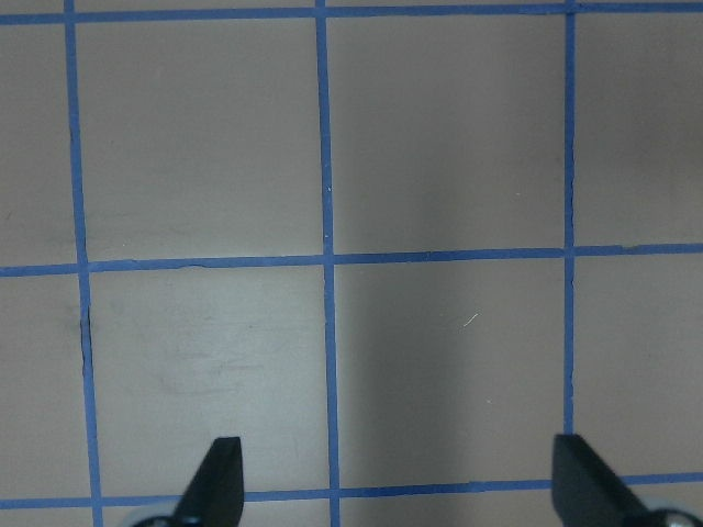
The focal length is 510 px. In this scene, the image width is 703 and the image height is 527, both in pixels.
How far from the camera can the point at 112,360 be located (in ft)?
1.657

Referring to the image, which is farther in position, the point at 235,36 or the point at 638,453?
the point at 638,453

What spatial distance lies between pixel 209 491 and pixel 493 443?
1.504 feet

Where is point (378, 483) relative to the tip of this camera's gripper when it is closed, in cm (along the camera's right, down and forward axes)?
(1.1, 16.7, 35.8)

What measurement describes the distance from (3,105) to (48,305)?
19.8cm

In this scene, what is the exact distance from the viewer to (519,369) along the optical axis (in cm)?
51.6

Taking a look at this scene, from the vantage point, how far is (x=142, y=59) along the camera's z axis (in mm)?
489

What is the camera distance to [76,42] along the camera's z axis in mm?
487

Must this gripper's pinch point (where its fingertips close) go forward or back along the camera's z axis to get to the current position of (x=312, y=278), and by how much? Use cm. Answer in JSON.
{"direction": "forward", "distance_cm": 34.5}

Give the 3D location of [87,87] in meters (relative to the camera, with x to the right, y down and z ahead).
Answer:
(-0.260, -0.169, 0.489)

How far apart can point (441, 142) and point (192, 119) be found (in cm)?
24.3

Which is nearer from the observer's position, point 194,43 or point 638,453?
point 194,43

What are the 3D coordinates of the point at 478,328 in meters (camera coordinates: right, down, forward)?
(0.123, 0.067, 0.512)

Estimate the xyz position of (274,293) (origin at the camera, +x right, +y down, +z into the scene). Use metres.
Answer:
(-0.082, 0.031, 0.505)

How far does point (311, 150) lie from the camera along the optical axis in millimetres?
498

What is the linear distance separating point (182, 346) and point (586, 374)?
0.408 meters

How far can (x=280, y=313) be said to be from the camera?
50.6 centimetres

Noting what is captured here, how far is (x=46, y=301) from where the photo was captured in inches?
19.68

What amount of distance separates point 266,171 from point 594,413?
41.3cm

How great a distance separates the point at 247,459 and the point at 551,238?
1.242 ft

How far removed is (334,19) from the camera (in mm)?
491

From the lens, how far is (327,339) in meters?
0.509

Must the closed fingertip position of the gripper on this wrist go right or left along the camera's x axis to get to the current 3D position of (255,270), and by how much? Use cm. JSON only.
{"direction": "left", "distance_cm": 11.2}

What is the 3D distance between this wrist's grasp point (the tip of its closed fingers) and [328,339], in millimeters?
351
